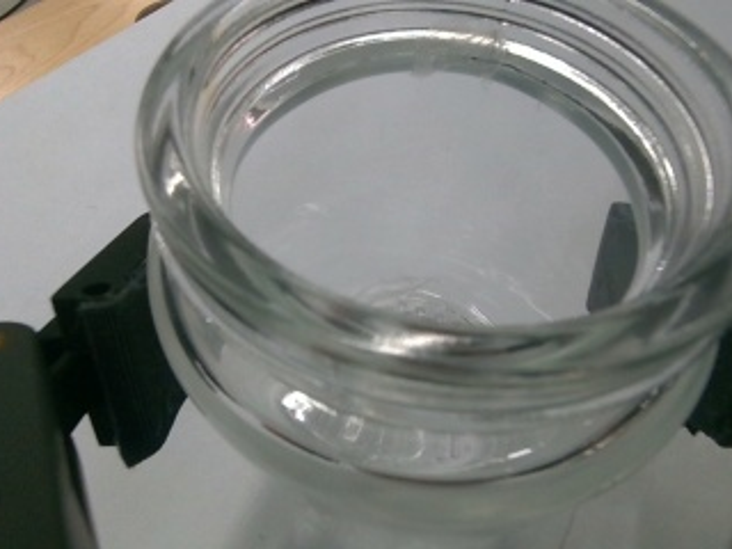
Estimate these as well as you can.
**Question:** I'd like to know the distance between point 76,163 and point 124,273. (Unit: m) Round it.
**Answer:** 0.17 meters

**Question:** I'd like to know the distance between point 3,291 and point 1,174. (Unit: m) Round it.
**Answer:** 0.06 meters

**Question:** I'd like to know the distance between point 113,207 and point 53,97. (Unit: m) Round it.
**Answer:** 0.08 meters

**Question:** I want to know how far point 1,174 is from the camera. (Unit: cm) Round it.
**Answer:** 21 centimeters

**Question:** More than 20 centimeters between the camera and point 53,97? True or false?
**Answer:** true

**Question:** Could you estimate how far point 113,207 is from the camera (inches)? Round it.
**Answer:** 8 inches

